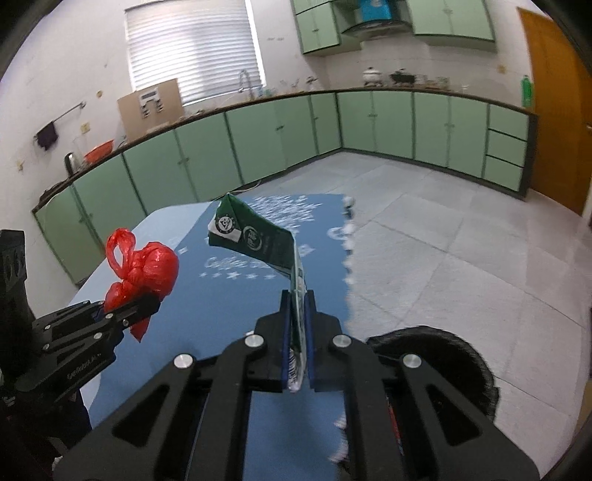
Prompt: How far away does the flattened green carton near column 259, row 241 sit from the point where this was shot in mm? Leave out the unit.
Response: 117

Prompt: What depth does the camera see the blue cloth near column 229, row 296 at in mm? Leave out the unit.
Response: 289

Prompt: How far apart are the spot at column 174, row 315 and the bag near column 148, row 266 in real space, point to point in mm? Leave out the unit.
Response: 160

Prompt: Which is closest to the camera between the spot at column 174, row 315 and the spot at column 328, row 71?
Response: spot at column 174, row 315

